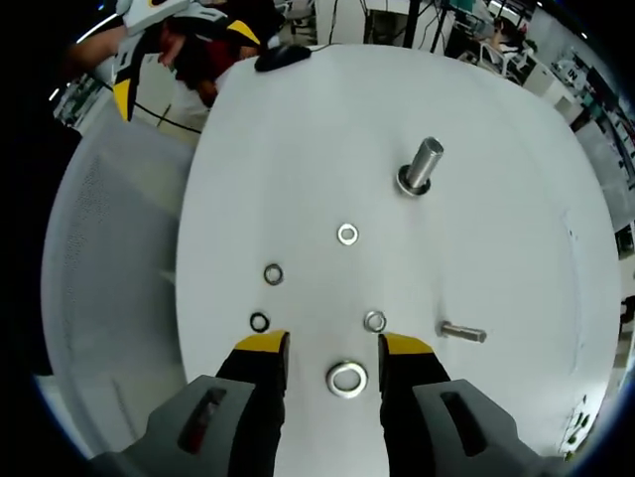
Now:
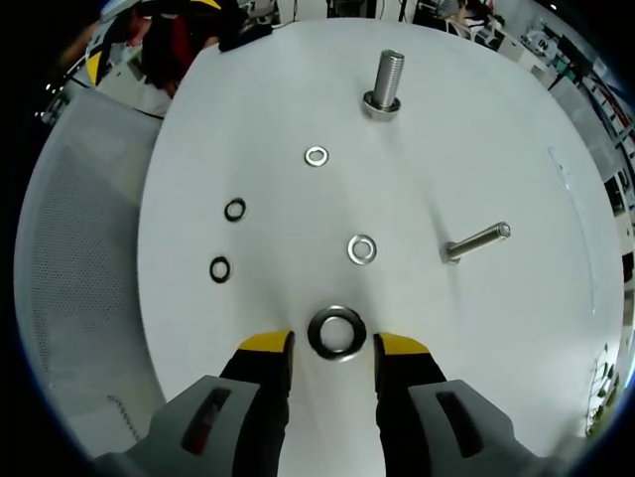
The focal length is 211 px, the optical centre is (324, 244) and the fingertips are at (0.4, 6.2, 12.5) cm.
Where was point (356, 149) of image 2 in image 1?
[383, 230]
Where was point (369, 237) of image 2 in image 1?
[382, 313]
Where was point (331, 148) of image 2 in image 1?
[361, 226]
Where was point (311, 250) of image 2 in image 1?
[334, 318]
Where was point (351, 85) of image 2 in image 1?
[386, 149]
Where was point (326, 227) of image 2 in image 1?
[349, 301]
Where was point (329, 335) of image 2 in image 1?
[341, 380]
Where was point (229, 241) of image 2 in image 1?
[267, 301]
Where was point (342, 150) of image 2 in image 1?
[371, 227]
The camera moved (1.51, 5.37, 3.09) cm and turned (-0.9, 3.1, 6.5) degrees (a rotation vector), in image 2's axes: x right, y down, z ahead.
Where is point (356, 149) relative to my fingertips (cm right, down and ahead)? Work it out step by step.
Match in image 1: (383, 230)
Lens distortion: too large to triangulate
Estimated depth ~ 15.5 cm
Right of the camera ~ 2.6 cm
Down from the camera ~ -7.5 cm
From the fingertips = (right, down, depth) - fingertips = (2.6, -7.5, 15.5) - (0.4, 6.2, 12.5) = (2.2, -13.7, 3.0) cm
Would closing now pinch that exact spot? no
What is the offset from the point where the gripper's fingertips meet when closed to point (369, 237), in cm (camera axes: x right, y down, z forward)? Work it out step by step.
Match in image 1: (382, 313)
Lens distortion: too large to triangulate
Estimated depth ~ 13.7 cm
Right of the camera = (x - centre x) * depth / focal length = (369 - 324) * 13.7 / 211 = 2.9 cm
Down from the camera = (y - centre y) * depth / focal length = (237 - 244) * 13.7 / 211 = -0.5 cm
From the fingertips = (right, down, depth) - fingertips = (2.9, -0.5, 13.7) - (0.4, 6.2, 12.5) = (2.5, -6.7, 1.2) cm
Would closing now pinch that exact spot? no
